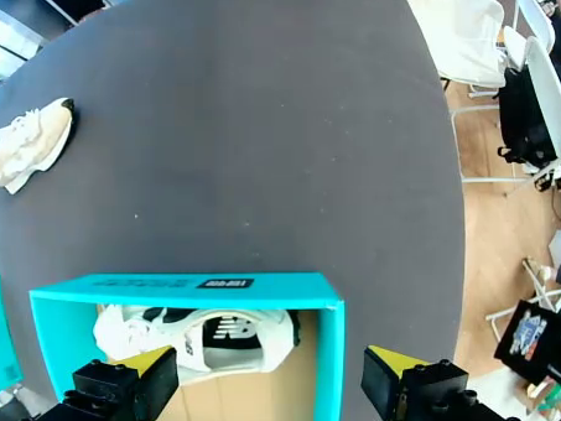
the surface at (x=105, y=348) camera range ... 26.5 cm.
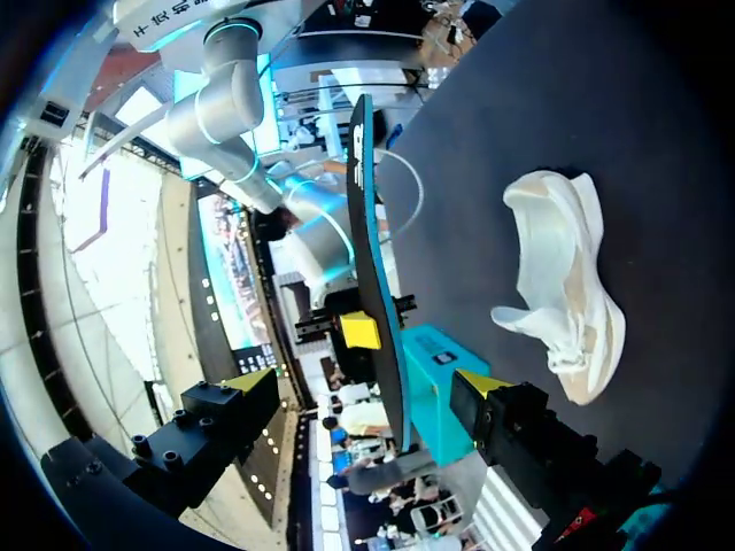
the insole at (x=369, y=264) camera range ... 14.2 cm.
